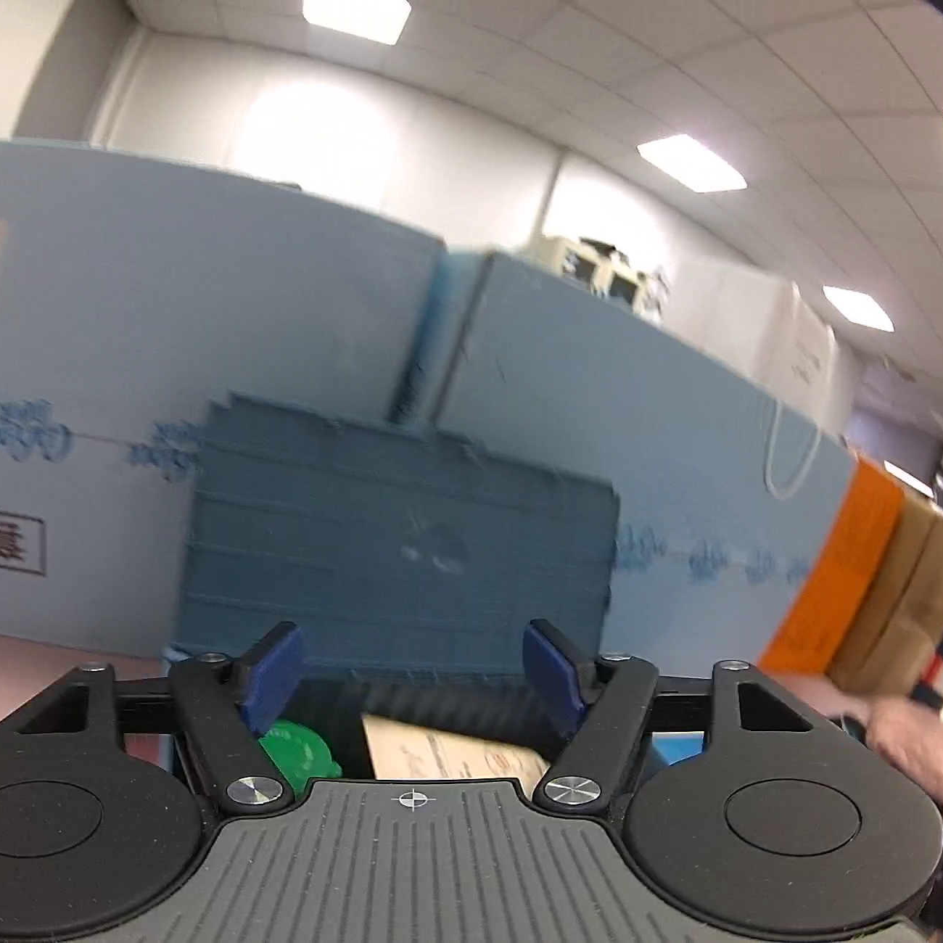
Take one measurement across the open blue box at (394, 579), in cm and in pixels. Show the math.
True size: about 12.0 cm
Opposite edges: (372, 712), (420, 431)
Size in the image = sqrt((420 - 372)^2 + (712 - 431)^2) = 285 px
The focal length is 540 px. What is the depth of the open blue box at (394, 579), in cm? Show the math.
Distance = focal length * true size / size in the image = 540 * 12.0 / 285 = 22.7 cm
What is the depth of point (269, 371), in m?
0.248
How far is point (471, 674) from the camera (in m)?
0.233
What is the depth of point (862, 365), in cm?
454.7
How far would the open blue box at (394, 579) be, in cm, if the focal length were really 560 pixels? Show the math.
Distance = focal length * true size / size in the image = 560 * 12.0 / 285 = 23.6 cm
